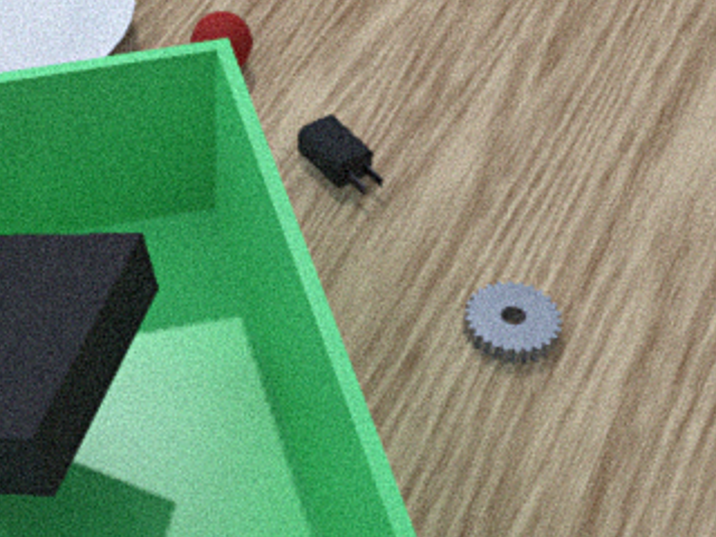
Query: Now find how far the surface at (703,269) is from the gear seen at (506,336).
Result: The distance is about 13.4 cm.
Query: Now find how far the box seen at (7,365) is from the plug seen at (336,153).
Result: The distance is about 31.7 cm.
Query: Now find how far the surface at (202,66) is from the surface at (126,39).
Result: The distance is about 20.6 cm.
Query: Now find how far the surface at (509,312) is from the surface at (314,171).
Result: The distance is about 15.7 cm.
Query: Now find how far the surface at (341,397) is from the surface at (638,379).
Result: The distance is about 23.2 cm.
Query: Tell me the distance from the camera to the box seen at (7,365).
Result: Maybe 65.0 cm.
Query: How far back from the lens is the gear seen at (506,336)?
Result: It's about 83.6 cm away.
